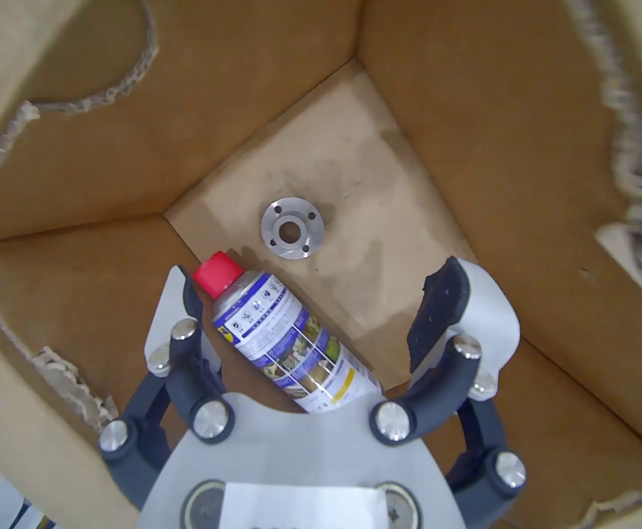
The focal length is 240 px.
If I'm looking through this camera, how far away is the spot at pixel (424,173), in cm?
19.6 cm
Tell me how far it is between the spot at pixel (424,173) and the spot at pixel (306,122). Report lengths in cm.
10.7 cm
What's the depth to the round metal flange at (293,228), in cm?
21.4 cm
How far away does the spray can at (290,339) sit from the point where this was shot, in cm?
18.1 cm
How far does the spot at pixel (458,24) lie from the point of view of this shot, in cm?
8.0 cm
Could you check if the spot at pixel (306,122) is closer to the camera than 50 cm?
Yes
